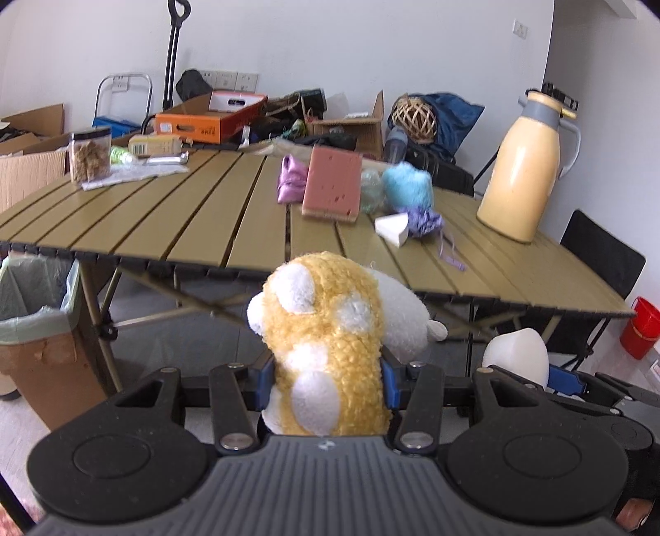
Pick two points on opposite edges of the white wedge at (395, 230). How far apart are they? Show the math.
Physical span ≈ 4.5 cm
Edge pixels: (375, 233), (409, 229)
Span in the image = √((409 − 375)² + (233 − 229)²) = 34 px
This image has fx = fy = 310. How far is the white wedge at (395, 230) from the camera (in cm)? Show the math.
Distance from the camera = focal length × physical span / span in the image = 310 × 4.5 / 34 = 41.0 cm
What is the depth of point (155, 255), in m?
0.261
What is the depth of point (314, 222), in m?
0.395
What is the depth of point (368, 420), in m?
0.110
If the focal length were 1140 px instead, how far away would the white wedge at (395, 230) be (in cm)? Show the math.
Distance from the camera = focal length × physical span / span in the image = 1140 × 4.5 / 34 = 150.9 cm
